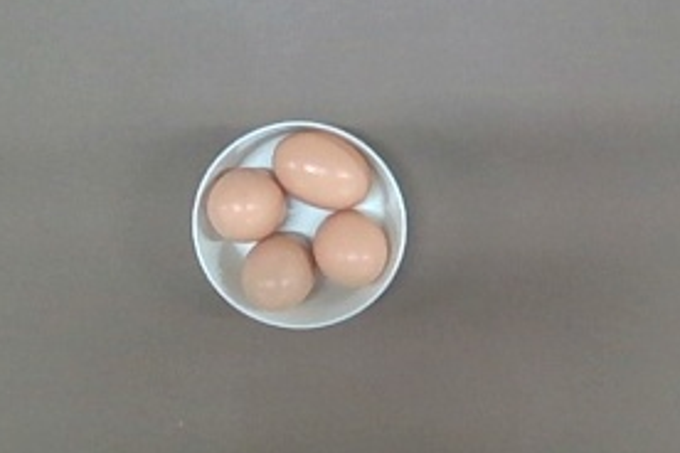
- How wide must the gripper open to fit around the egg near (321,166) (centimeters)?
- The width across the egg near (321,166) works out to 5.4 cm.
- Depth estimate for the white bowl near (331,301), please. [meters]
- Seen from the camera, the white bowl near (331,301) lies at a depth of 0.555 m.
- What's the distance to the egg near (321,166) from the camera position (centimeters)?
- The depth of the egg near (321,166) is 52.9 cm.
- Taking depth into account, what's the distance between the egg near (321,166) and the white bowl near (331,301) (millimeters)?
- The white bowl near (331,301) lies at a distance from the egg near (321,166) of about 83 mm.
